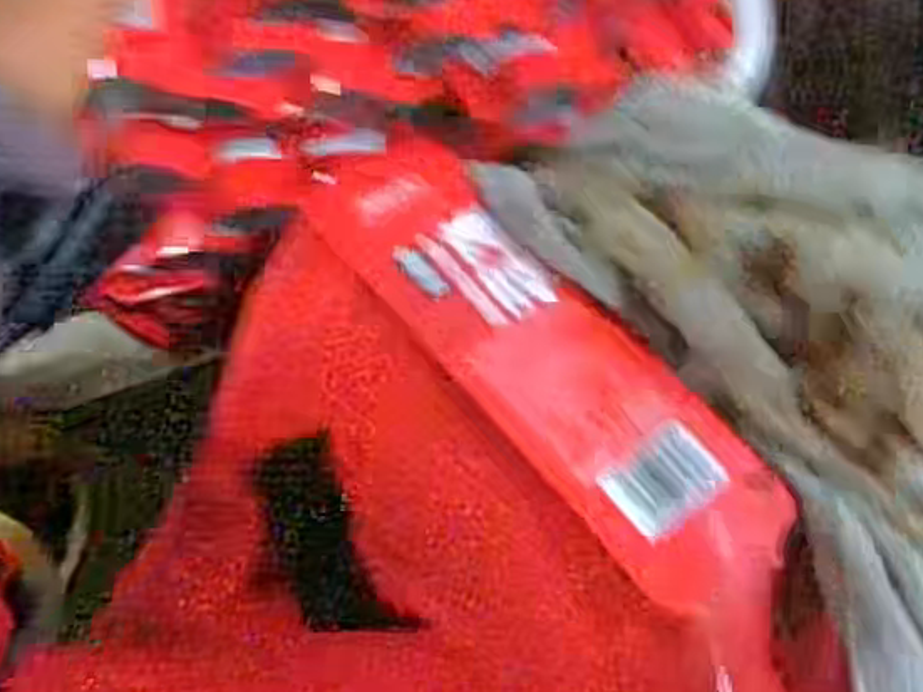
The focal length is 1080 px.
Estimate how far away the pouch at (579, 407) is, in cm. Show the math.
Edge pixels: (368, 158), (748, 579)
Physical size ≈ 25.0 cm
Apparent size = sqrt((748 - 368)^2 + (579 - 158)^2) = 567 px
Distance from the camera = focal length * physical size / apparent size = 1080 * 25.0 / 567 = 47.6 cm
